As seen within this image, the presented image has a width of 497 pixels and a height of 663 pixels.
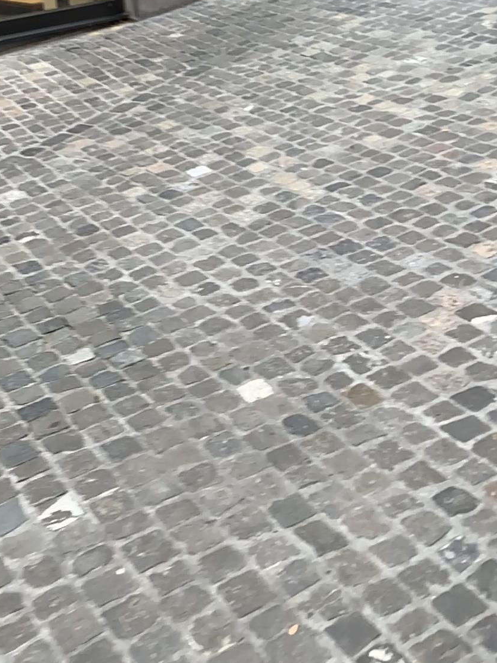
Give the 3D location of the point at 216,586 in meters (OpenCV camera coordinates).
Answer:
(-0.07, 0.53, 1.98)

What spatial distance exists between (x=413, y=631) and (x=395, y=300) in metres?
1.32

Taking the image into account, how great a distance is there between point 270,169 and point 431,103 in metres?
0.98

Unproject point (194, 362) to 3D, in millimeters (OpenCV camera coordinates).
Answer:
(-157, 91, 2780)

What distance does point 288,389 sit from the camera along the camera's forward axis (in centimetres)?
259

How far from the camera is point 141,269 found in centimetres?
341

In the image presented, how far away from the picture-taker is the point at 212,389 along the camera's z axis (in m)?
2.64

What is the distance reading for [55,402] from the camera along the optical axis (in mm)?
2694

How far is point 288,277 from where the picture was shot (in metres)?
3.19

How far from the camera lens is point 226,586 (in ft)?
6.50

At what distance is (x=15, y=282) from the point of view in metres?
3.46

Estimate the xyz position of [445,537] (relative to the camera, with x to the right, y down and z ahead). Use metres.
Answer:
(0.41, 0.43, 2.02)

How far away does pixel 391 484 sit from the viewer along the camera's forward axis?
2202 millimetres

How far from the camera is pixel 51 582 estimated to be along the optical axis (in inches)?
81.1
